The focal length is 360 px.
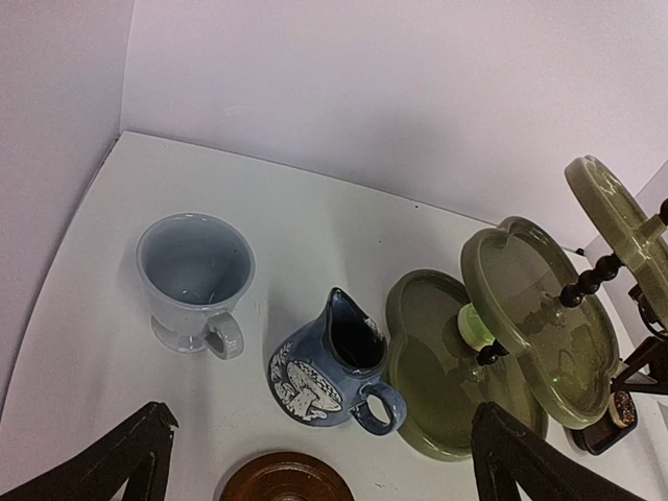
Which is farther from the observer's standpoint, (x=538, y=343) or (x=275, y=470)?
(x=538, y=343)

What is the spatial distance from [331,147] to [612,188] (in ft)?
1.271

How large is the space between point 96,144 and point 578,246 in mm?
1045

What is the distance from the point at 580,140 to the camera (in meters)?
0.525

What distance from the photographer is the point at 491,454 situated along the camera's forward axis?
3.11 inches

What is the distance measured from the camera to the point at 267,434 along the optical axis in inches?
10.40

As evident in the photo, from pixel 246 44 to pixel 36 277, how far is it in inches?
14.17

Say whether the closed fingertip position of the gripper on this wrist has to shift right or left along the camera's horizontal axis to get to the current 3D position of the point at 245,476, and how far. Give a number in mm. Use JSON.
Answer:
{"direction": "left", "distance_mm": 58}

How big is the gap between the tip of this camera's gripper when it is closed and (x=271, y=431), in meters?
0.207

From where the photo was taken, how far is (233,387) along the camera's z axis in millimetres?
282

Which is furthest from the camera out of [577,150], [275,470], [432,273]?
[577,150]

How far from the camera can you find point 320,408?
0.263 m

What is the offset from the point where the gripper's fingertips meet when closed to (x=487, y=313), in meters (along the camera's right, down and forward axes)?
(0.126, 0.000, 0.156)

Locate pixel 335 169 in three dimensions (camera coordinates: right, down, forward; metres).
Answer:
(0.019, -0.119, 0.556)

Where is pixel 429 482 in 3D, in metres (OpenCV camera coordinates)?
(0.101, 0.227, 0.276)

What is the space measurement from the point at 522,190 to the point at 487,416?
2.127 feet

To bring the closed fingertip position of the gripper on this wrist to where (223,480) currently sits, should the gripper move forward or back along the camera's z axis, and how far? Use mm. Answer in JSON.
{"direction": "forward", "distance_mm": 132}

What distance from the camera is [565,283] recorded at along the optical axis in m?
0.350

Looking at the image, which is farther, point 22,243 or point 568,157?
point 568,157

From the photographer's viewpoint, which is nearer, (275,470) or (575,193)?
(575,193)

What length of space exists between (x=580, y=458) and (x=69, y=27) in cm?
76.2

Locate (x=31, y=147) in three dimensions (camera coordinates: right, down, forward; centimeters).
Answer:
(-23.1, -7.7, 20.8)

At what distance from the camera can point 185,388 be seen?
10.41 inches

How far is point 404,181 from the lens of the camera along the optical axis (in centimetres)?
58.2

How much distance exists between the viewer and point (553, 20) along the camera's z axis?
36.8 cm

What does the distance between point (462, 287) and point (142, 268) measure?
1.329ft

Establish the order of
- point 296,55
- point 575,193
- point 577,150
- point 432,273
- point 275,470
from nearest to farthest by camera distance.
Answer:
1. point 575,193
2. point 275,470
3. point 296,55
4. point 432,273
5. point 577,150
